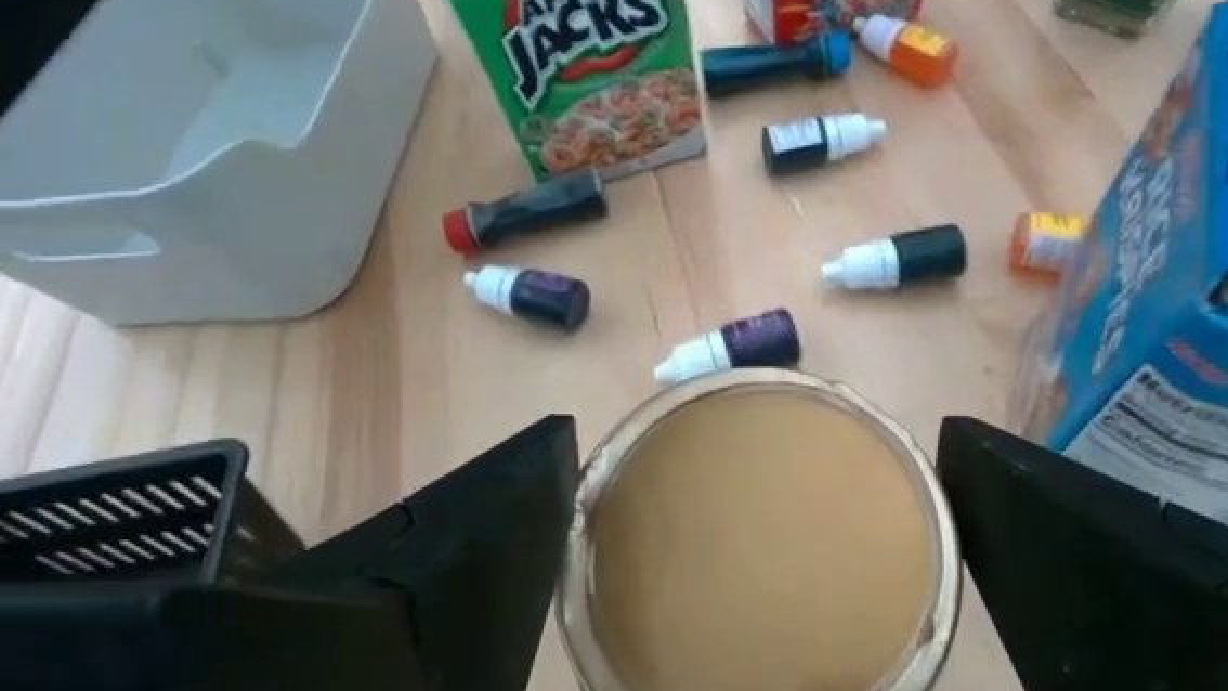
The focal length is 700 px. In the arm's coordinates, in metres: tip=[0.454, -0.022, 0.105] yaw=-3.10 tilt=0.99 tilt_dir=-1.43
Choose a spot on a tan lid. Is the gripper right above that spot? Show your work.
Tan lid: at (756, 553)
Where the gripper would land: (763, 453)
Gap right in the image ≈ -0.001 m
Gap up in the image ≈ -0.016 m
Image right, in the arm's axes = (cos(yaw), sin(yaw)) = (cos(-3.10), sin(-3.10)) = (-0.999, -0.042)
Image up, in the arm's axes = (-sin(yaw), cos(yaw)) = (0.042, -0.999)
Move = gap right × image right + gap up × image up = -0.001 × (-0.999, -0.042) + (-0.016) × (0.042, -0.999) = (0.000, 0.016) m
Goal = tip + move = (0.454, -0.022) + (0.000, 0.016) = (0.454, -0.006) m
Distance to move = √(0.000² + 0.016²) = 0.016 m
Lined up (within 0.02 m)? 0.016 < 0.02, so yes
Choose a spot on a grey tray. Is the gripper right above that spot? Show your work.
Grey tray: at (196, 131)
Where the gripper would land: (763, 453)
Gap right in the image ≈ -0.280 m
Gap up in the image ≈ 0.241 m
Image right, in the arm's axes = (cos(yaw), sin(yaw)) = (cos(-3.10), sin(-3.10)) = (-0.999, -0.042)
Image up, in the arm's axes = (-sin(yaw), cos(yaw)) = (0.042, -0.999)
Move = gap right × image right + gap up × image up = -0.280 × (-0.999, -0.042) + 0.241 × (0.042, -0.999) = (0.290, -0.229) m
Goal = tip + move = (0.454, -0.022) + (0.290, -0.229) = (0.744, -0.251) m
Distance to move = √(0.290² + (-0.229)²) = 0.370 m
Lined up (within 0.02 m)? 0.370 ≥ 0.02, so no
